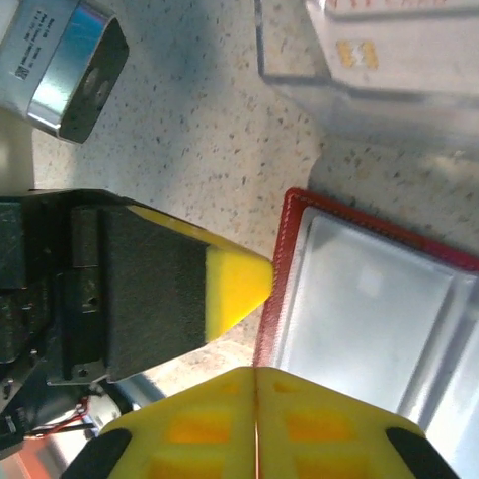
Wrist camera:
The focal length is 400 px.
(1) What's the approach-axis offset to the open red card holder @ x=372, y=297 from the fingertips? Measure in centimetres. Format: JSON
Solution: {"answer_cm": 5.3}
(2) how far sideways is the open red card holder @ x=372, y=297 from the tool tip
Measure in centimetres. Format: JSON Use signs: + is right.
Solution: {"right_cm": 4.3}
